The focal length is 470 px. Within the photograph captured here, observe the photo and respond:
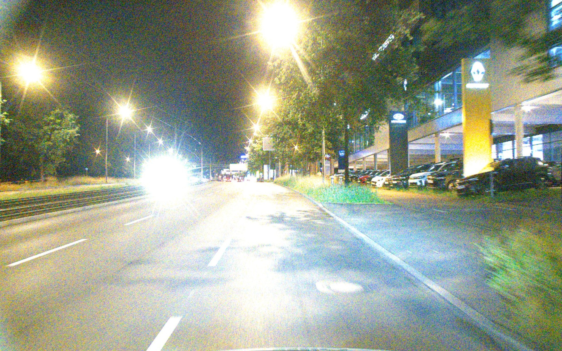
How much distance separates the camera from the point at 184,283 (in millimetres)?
6570

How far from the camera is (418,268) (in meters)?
7.67

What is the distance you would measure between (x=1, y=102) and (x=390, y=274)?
152ft

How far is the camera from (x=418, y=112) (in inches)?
925

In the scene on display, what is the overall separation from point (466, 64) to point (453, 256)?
1815 cm

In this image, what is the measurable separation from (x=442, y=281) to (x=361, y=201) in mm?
14358

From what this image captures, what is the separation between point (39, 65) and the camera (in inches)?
2275

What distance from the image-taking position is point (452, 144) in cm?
5302

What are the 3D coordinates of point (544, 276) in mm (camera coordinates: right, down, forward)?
(3108, 1183, 5665)

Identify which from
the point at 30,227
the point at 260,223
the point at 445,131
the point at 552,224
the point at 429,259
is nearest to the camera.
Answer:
the point at 429,259

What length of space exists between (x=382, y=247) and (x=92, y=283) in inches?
220

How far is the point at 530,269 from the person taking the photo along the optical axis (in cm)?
600

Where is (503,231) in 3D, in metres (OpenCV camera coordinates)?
(4.86, 1.25, 10.57)

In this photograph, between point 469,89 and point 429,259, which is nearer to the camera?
point 429,259

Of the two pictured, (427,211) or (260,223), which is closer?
(260,223)

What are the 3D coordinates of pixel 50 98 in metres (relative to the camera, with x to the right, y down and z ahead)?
(-28.40, -8.57, 57.12)

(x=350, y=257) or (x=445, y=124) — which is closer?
(x=350, y=257)

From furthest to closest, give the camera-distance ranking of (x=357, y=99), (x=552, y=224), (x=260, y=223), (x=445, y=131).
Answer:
(x=445, y=131), (x=357, y=99), (x=260, y=223), (x=552, y=224)

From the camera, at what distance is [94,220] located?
14869mm

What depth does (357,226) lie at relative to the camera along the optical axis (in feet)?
44.1

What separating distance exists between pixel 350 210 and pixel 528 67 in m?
12.9

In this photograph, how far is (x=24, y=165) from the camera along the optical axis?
68.0 metres

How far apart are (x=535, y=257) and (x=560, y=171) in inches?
844
